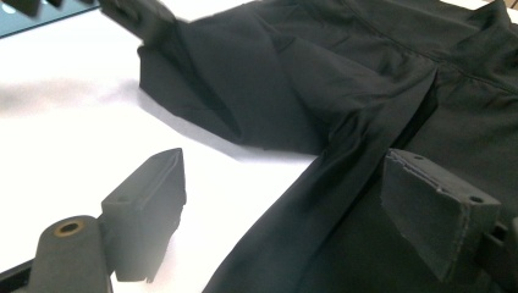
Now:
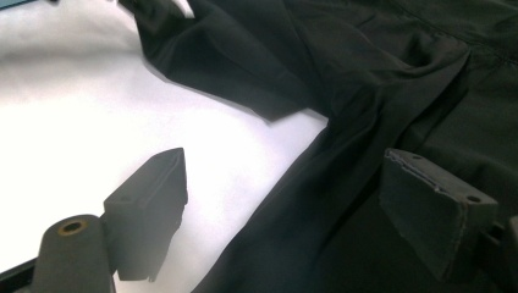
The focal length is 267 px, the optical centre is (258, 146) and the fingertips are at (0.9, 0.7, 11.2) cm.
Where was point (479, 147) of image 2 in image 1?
[449, 158]
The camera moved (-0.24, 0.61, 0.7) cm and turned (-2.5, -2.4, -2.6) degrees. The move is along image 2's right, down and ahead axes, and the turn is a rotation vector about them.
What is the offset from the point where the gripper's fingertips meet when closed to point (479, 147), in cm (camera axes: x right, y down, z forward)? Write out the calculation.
Match in image 1: (449, 158)
Lens distortion: small
Without the rotation = (449, 158) rotated by (2.5, 2.4, 2.6) degrees = (466, 156)
Parallax in x = 466 - 479 = -13 px
Pixels from centre = 466 - 258 = 208 px
Depth = (focal length · move right - pixels from centre · move ahead) / parallax = (267 · (-0.24) - 208 · 0.7) / (-13) = (-64.08 - 145.6) / (-13) = -209.68 / (-13) = 16.1 cm
Right of the camera ≈ 13.5 cm
Down from the camera ≈ 0.1 cm
From the fingertips = (right, down, depth) - fingertips = (13.5, 0.1, 16.1) - (0.9, 0.7, 11.2) = (12.6, -0.6, 4.9) cm
Is that point where the fingertips would close? no
